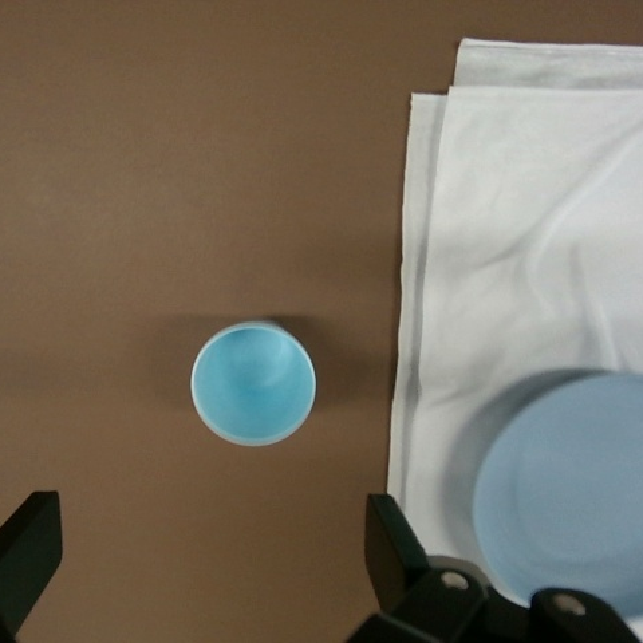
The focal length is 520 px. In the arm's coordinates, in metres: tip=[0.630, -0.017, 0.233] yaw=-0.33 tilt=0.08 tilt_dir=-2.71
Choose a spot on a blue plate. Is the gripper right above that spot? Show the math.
Blue plate: pixel (582, 489)
Where the gripper would land: (249, 364)
Offset right in the image ≈ 0.253 m
Offset up in the image ≈ -0.100 m
Image right, in the arm's axes = (cos(yaw), sin(yaw)) = (cos(-0.33), sin(-0.33)) = (0.946, -0.324)
Image up, in the arm's axes = (-sin(yaw), cos(yaw)) = (0.324, 0.946)
Move = offset right × image right + offset up × image up = 0.253 × (0.946, -0.324) + (-0.100) × (0.324, 0.946) = (0.207, -0.177) m
New position = tip + move = (0.630, -0.017) + (0.207, -0.177) = (0.837, -0.194) m
Length of the move = √(0.207² + (-0.177)²) = 0.272 m
Lined up (within 0.02 m)? 0.272 ≥ 0.02, so no
